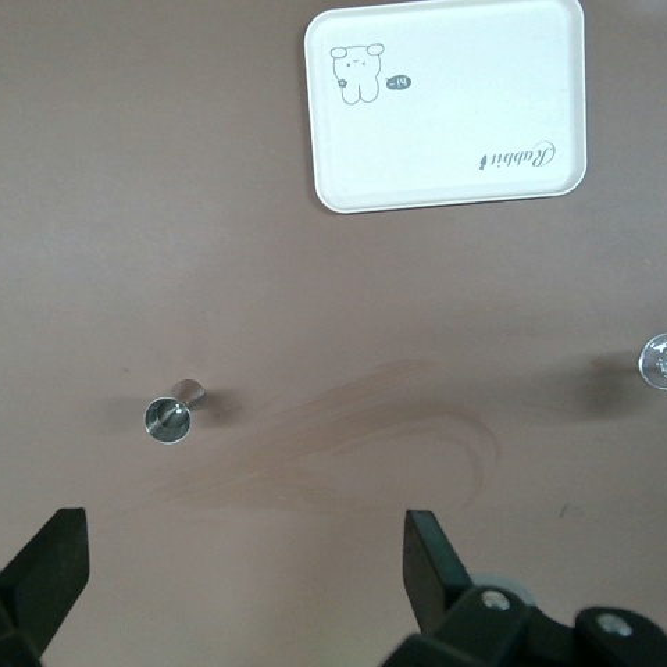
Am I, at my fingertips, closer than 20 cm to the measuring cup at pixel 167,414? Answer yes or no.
No.
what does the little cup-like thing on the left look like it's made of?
Shiny metal
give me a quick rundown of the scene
A white tray with a cartoon animal and the word "Rabbit" printed on it sits at the top of a plain brownish surface, partly cut off. Below it there's a small shiny cup-like item on the left and a clear, round-rimmed object cut off at the right edge. Two dark gripper fingers come in from the bottom, and there are reddish-brown smears on the surface in the middle.
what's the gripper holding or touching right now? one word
Nothing
